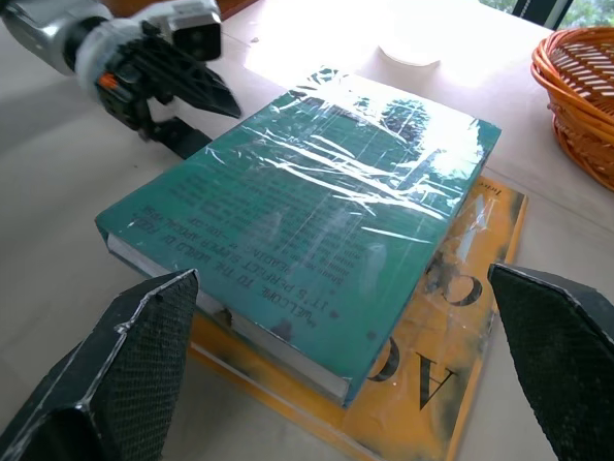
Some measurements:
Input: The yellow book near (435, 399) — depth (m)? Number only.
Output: 0.206
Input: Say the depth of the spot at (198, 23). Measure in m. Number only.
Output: 0.298
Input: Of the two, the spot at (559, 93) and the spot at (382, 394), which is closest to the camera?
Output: spot at (382, 394)
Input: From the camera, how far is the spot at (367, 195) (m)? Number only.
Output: 0.233
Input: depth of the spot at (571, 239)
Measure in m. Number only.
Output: 0.306
